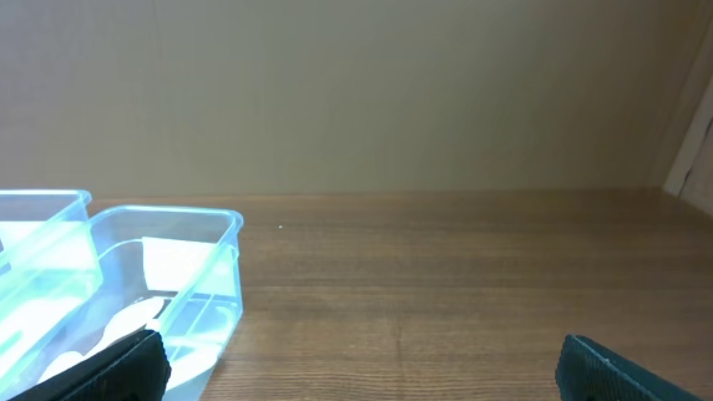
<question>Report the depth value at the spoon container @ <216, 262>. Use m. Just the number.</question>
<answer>0.309</answer>
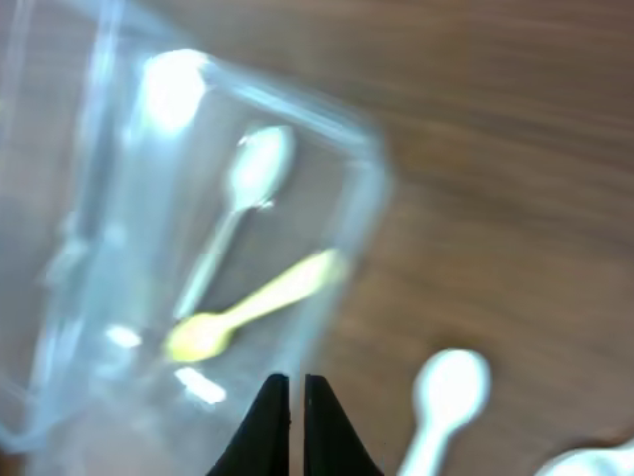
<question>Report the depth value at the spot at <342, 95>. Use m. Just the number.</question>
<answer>0.289</answer>
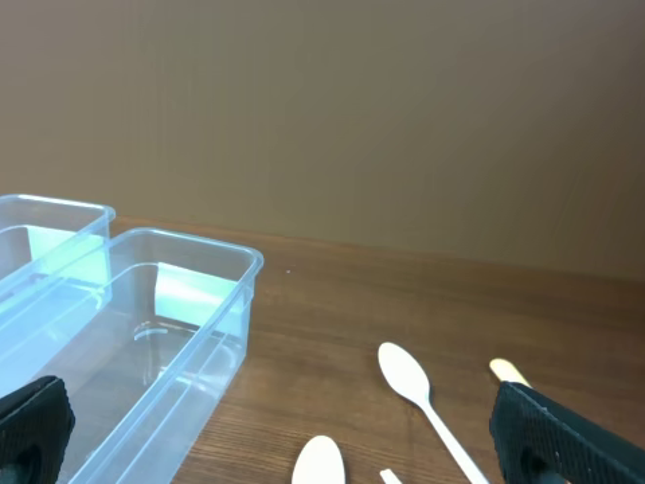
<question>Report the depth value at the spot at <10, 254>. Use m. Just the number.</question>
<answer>0.421</answer>
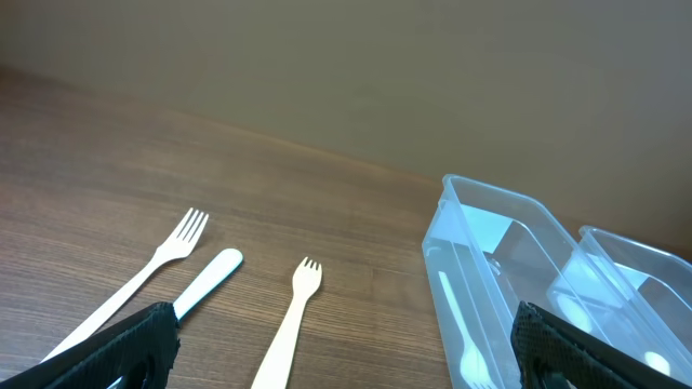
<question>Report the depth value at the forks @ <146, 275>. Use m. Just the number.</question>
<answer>0.295</answer>
